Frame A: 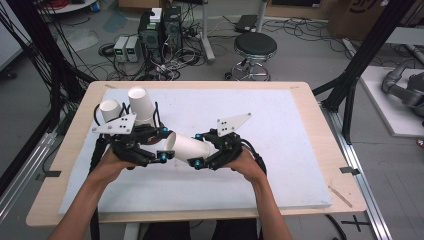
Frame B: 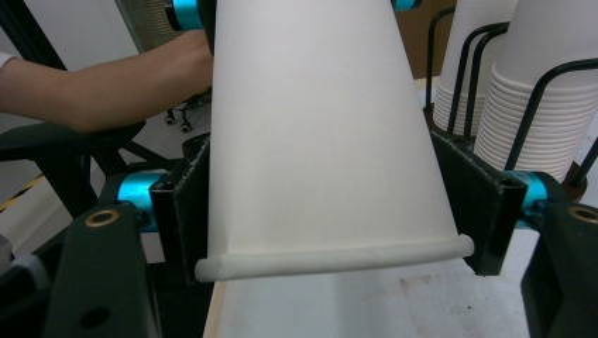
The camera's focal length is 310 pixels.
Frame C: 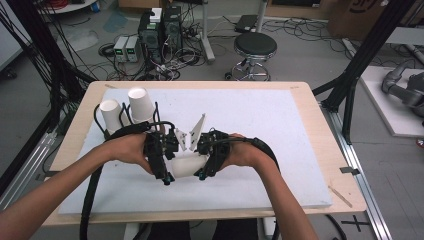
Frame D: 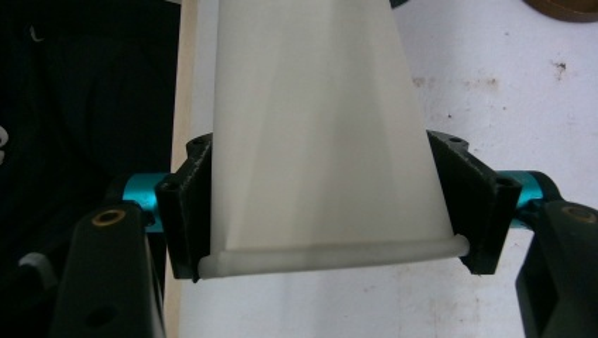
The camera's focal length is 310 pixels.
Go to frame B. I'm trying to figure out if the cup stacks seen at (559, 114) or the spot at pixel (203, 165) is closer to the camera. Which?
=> the spot at pixel (203, 165)
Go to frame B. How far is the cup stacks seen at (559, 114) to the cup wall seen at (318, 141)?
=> 23.2 cm
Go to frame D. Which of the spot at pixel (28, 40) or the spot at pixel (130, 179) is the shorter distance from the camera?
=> the spot at pixel (130, 179)
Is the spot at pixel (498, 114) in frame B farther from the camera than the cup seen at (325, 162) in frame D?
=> yep
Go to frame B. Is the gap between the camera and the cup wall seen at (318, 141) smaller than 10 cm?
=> yep
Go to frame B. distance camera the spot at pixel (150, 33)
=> 243.9 cm
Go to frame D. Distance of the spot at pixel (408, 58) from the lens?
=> 21.4 cm
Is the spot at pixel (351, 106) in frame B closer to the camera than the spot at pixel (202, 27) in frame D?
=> yep
